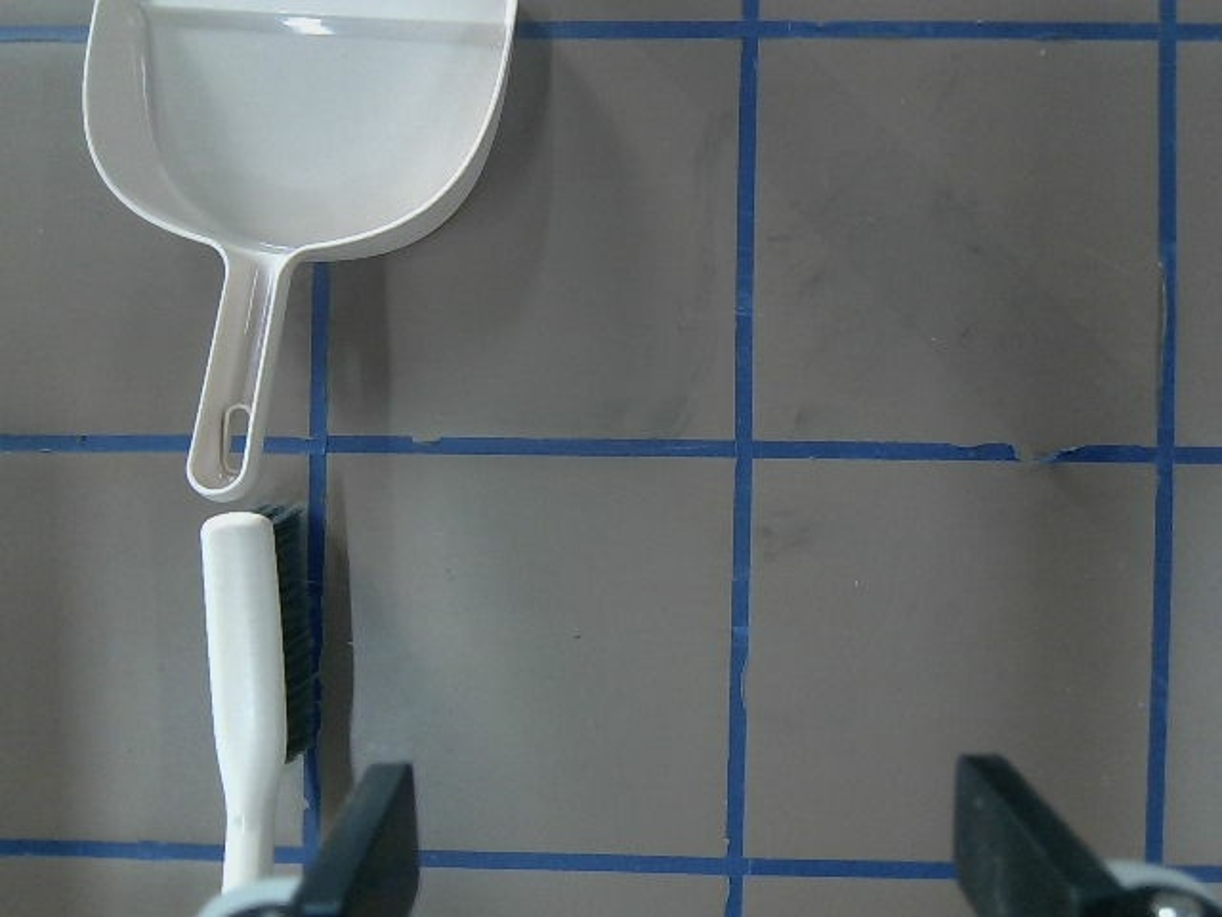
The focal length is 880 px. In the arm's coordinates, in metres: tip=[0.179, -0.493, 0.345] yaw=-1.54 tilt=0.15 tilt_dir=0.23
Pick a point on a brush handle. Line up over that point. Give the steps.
Brush handle: at (235, 539)
Where the gripper would land: (658, 592)
Offset right in the picture: about -0.216 m
Offset up in the picture: about 0.037 m
Picture right, in the arm's axes = (cos(yaw), sin(yaw)) = (cos(-1.54), sin(-1.54)) = (0.031, -1.000)
Picture up, in the arm's axes = (-sin(yaw), cos(yaw)) = (1.000, 0.031)
Move = offset right * picture right + offset up * picture up = -0.216 * (0.031, -1.000) + 0.037 * (1.000, 0.031) = (0.030, 0.217) m
Target = tip + move = (0.179, -0.493) + (0.030, 0.217) = (0.209, -0.276) m
Length of the move = sqrt(0.030^2 + 0.217^2) = 0.219 m
Lined up before moving (within 0.02 m)? 0.219 >= 0.02, so no
